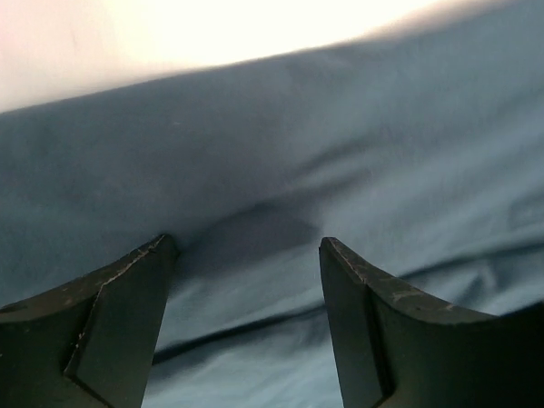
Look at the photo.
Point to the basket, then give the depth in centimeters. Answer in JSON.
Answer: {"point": null, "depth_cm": null}
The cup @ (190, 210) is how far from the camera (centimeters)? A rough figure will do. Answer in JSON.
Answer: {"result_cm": null}
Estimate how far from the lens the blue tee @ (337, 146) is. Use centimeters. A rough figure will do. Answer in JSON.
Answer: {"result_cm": 15}
